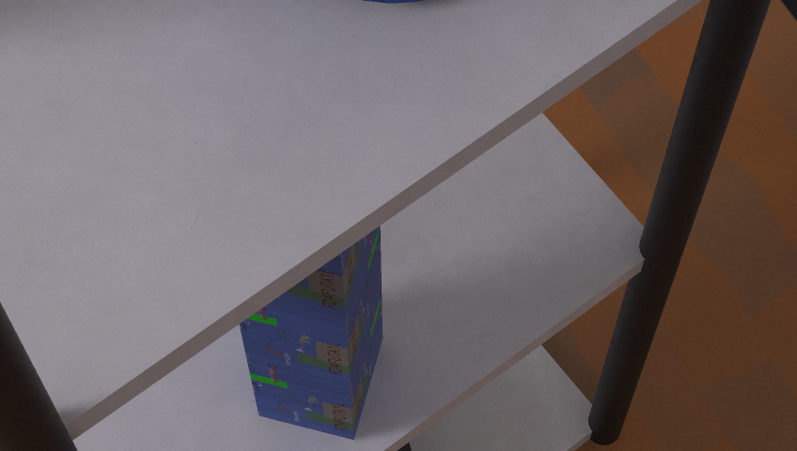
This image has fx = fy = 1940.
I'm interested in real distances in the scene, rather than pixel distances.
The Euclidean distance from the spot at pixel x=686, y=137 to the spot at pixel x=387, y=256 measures 16.0 centimetres.
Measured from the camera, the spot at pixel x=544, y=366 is 103.8 centimetres away.
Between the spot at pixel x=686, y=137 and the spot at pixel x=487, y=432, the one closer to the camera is the spot at pixel x=686, y=137.
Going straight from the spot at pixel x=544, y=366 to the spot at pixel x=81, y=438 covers 33.4 centimetres.
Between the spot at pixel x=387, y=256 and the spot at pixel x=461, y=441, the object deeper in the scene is the spot at pixel x=461, y=441.
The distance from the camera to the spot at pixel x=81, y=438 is 77.5 centimetres.
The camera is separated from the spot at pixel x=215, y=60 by 57.4 centimetres.
